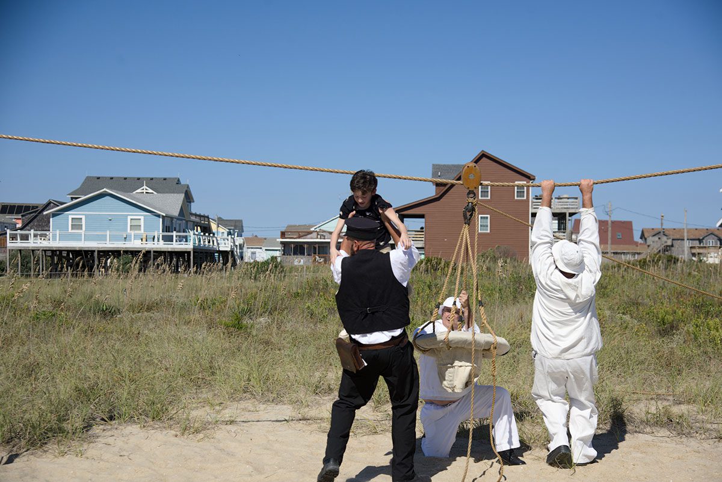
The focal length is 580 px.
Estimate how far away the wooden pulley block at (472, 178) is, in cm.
459.0
